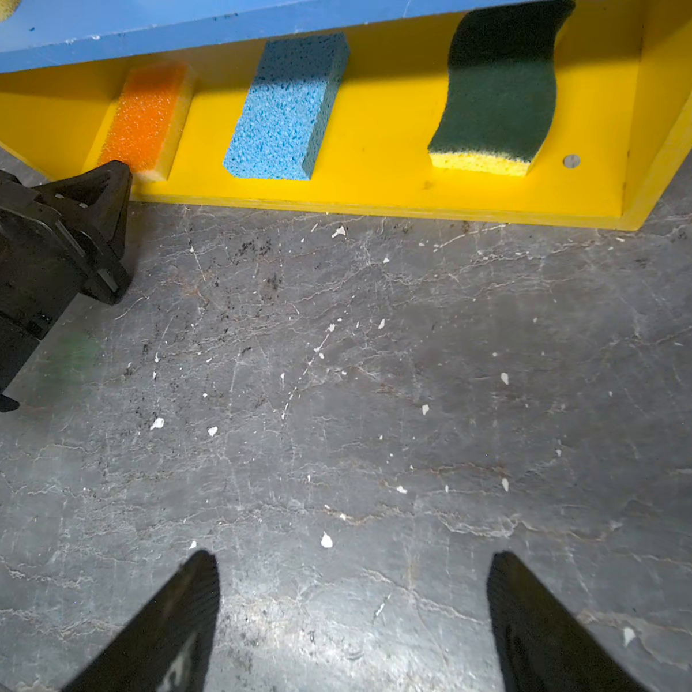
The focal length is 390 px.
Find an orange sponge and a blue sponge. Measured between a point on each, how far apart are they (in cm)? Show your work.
Orange sponge: at (153, 109), depth ≈ 36.1 cm
Blue sponge: at (291, 97), depth ≈ 31.2 cm
Gap in the image plane ≈ 13.7 cm
Depth gap = 36.1 - 31.2 = 4.9 cm
Distance = √(gap in the image plane² + depth gap²) = √(13.7² + 4.9²) = 14.5 cm
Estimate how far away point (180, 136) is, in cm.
36.6
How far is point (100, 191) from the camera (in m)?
0.336
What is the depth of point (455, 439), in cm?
23.2
